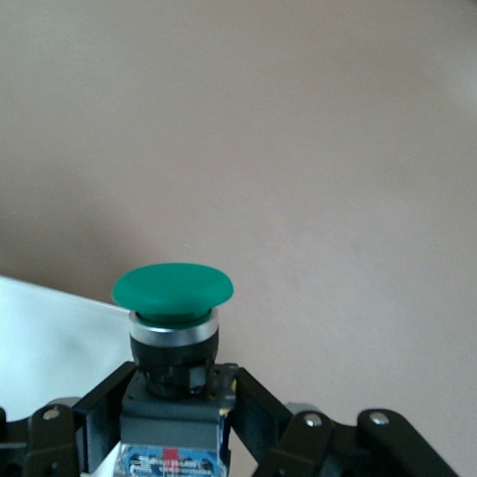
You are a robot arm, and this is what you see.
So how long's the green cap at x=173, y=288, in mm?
41 millimetres
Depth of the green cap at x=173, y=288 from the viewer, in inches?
5.1 inches
